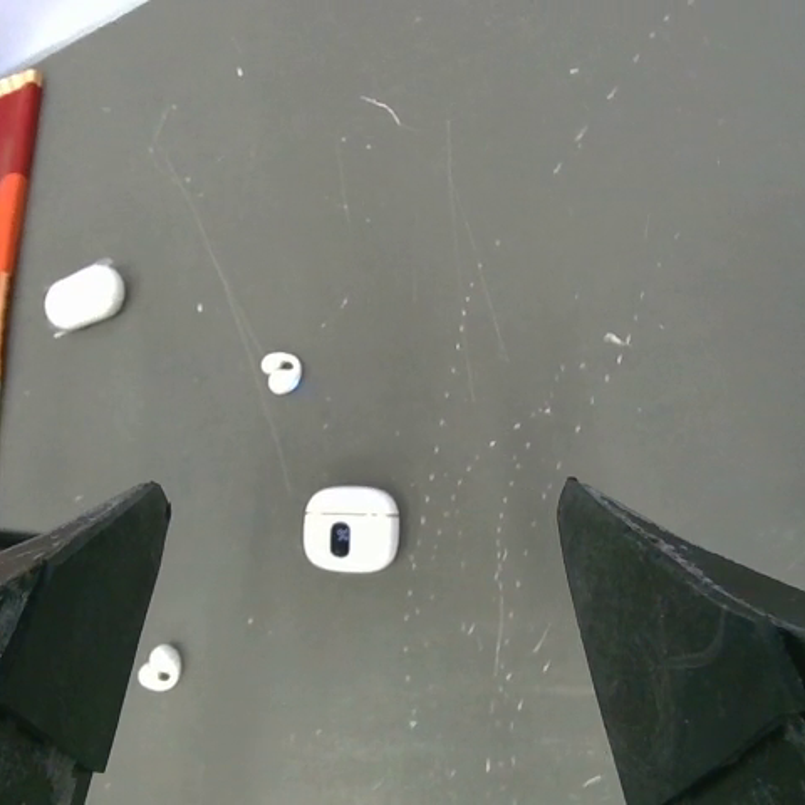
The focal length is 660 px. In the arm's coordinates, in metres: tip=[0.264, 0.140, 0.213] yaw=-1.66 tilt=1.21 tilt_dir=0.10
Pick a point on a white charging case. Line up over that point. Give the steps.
White charging case: at (351, 520)
Going straight down, the gripper lands at: (540, 555)
Gap right in the picture ~ -0.092 m
Gap up in the picture ~ 0.018 m
Picture right, in the arm's axes = (cos(yaw), sin(yaw)) = (cos(-1.66), sin(-1.66)) = (-0.089, -0.996)
Picture up, in the arm's axes = (-sin(yaw), cos(yaw)) = (0.996, -0.089)
Move = gap right * picture right + gap up * picture up = -0.092 * (-0.089, -0.996) + 0.018 * (0.996, -0.089) = (0.026, 0.090) m
Goal = tip + move = (0.264, 0.140) + (0.026, 0.090) = (0.290, 0.230) m
Distance to move = sqrt(0.026**2 + 0.090**2) = 0.094 m
Lined up before the move (within 0.02 m)? 0.094 >= 0.02, so no
